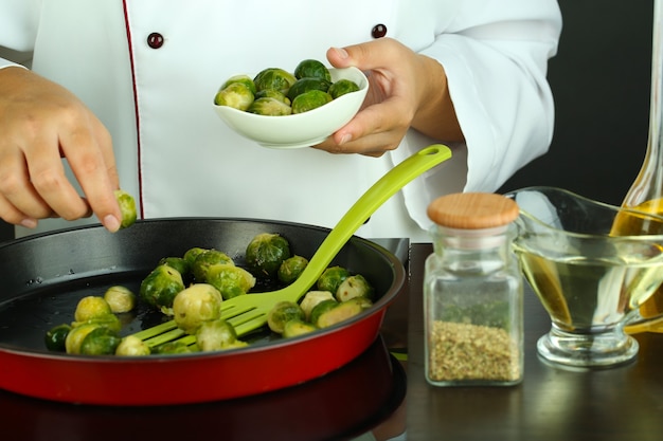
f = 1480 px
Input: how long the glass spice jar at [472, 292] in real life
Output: 4.0 inches
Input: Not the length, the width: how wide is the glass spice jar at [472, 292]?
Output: 2.1 inches
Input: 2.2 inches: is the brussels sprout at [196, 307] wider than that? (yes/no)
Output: no
